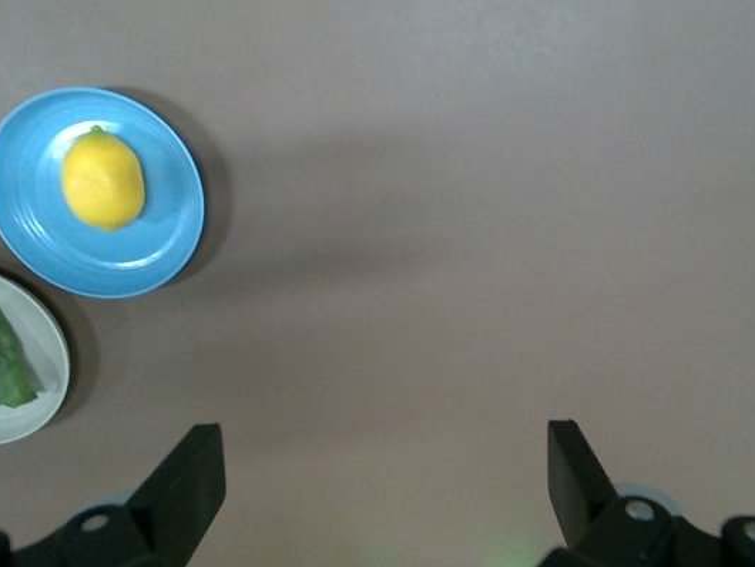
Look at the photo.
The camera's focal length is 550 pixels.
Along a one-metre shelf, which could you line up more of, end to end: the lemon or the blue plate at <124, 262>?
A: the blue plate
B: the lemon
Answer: B
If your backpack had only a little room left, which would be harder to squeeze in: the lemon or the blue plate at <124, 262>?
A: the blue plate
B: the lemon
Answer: A
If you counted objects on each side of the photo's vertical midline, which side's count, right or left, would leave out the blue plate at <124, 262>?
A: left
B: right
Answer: B
